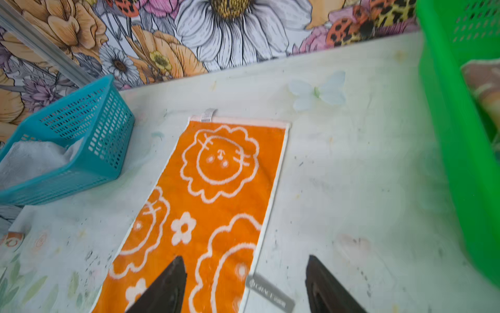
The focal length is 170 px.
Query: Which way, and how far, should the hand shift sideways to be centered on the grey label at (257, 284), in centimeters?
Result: 1.8 to the right
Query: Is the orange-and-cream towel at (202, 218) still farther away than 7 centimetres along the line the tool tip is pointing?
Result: yes
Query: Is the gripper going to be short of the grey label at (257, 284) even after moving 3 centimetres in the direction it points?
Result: yes
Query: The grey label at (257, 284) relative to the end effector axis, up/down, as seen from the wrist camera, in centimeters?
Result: 14.1 down
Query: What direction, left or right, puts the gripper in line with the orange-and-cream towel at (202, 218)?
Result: left
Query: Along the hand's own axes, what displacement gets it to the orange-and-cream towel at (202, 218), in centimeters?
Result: 6.9 to the left, 11.8 down, 16.2 forward
